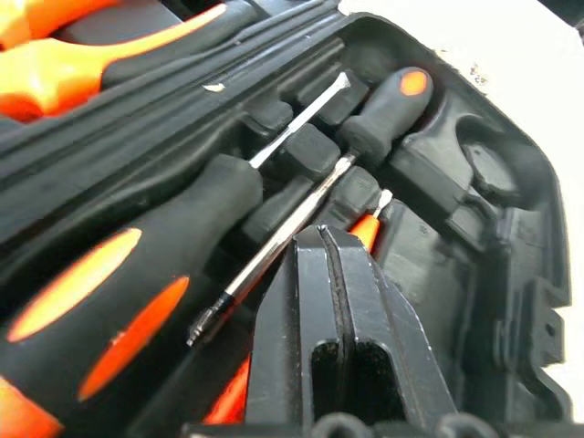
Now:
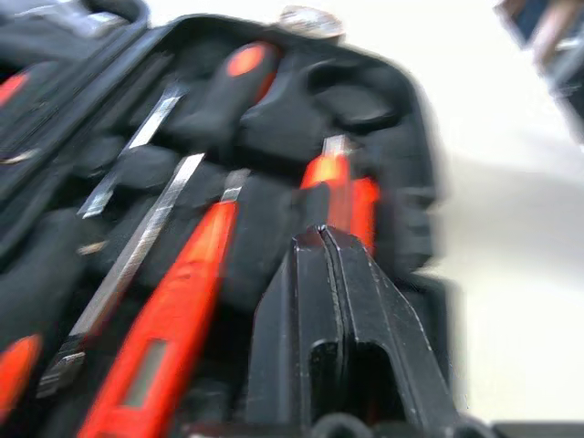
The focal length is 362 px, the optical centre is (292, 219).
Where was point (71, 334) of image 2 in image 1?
[217, 290]
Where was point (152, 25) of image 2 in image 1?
[339, 9]
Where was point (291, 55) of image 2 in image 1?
[450, 96]
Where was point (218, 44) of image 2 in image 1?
[382, 53]
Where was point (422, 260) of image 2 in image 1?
[546, 358]
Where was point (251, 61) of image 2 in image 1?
[416, 86]
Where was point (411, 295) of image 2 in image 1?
[529, 388]
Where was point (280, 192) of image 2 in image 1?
[424, 230]
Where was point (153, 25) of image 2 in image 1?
[340, 10]
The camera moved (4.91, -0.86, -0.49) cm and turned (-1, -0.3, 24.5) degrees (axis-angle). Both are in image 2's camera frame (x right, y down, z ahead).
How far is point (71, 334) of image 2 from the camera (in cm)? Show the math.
In image 1: (217, 290)
Lens distortion: small
With the camera's turn undone = (217, 290) rotated by (1, 0.3, -24.5) degrees = (254, 308)
Parallax in x = 254 - 71 = 183 px
Pixels from centre = 254 - 292 = -38 px
Depth = (focal length · move right - pixels from centre · move ahead) / parallax = (362 · 4.91 - (-38) · (-0.49)) / 183 = (1777.42 - 18.62) / 183 = 1758.8 / 183 = 9.6 cm
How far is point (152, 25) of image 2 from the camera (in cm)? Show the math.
In image 1: (339, 9)
Lens distortion: small
With the camera's turn undone = (339, 9) rotated by (1, 0.3, -24.5) degrees = (248, 0)
Parallax in x = 248 - 152 = 96 px
Pixels from centre = 248 - 292 = -44 px
Depth = (focal length · move right - pixels from centre · move ahead) / parallax = (362 · 4.91 - (-44) · (-0.49)) / 96 = (1777.42 - 21.56) / 96 = 1755.86 / 96 = 18.3 cm
